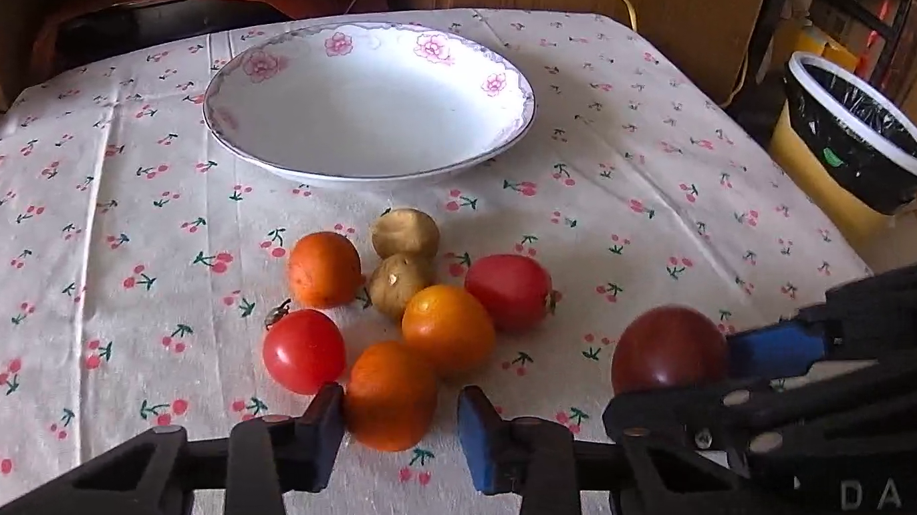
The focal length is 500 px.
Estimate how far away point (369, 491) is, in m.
0.151
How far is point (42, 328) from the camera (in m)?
0.178
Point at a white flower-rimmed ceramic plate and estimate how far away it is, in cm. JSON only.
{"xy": [363, 104], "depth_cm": 29.1}
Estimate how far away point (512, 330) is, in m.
0.197
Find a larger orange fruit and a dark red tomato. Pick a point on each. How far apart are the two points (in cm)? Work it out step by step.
Larger orange fruit: at (389, 402), depth: about 14.3 cm
Dark red tomato: at (303, 351), depth: about 15.8 cm
Gap across the image: about 3.1 cm
Depth gap = 15.8 - 14.3 = 1.5 cm
Total distance = sqrt(gap across the image^2 + depth gap^2) = sqrt(3.1^2 + 1.5^2) = 3.4 cm
